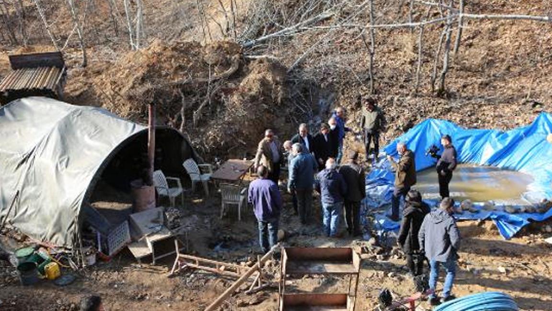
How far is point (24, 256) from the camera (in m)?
8.336
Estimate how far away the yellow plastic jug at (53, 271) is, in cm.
837.5
